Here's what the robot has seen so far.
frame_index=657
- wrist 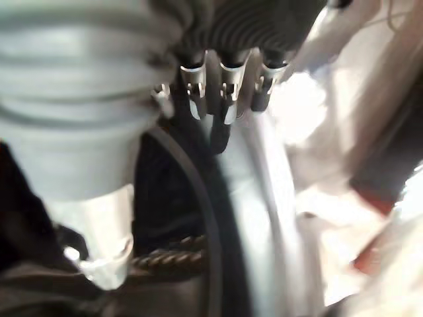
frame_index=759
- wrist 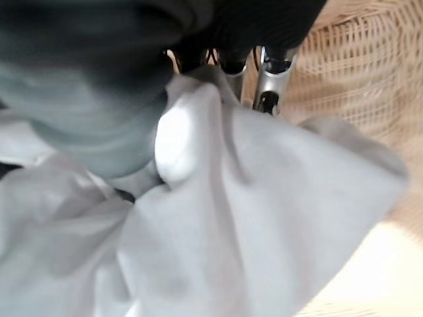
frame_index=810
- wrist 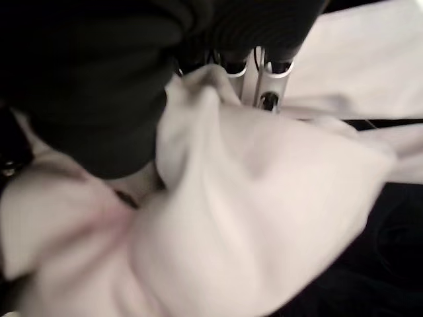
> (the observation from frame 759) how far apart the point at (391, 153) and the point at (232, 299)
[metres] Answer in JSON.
{"estimate_m": 0.107}
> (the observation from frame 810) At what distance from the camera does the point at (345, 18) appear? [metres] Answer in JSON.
{"estimate_m": 0.135}
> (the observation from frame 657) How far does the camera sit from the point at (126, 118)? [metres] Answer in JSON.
{"estimate_m": 0.060}
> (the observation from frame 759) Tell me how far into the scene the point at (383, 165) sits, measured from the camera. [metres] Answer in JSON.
{"estimate_m": 0.099}
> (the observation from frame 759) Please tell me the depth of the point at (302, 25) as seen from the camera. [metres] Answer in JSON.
{"estimate_m": 0.068}
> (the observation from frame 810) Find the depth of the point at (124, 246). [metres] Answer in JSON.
{"estimate_m": 0.083}
